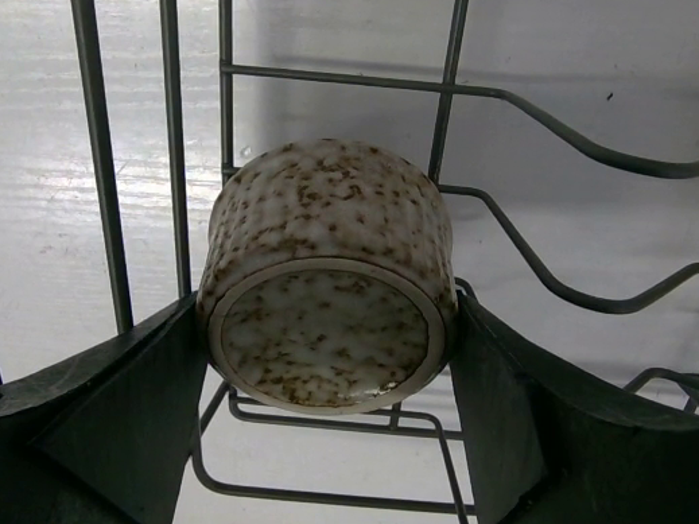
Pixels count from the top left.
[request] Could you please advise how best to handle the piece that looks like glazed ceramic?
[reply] Grip gently and avoid dropping it.
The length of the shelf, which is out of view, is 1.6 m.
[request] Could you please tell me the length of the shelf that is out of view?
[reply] 1.6 m
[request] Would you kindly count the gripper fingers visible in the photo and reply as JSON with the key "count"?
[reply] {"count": 2}
[request] Let's figure out how wide the speckled cup at 326,274 is. Report lengths in cm. Roughly is fine.
[reply] 6 cm
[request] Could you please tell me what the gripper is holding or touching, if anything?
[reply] A speckled cup.
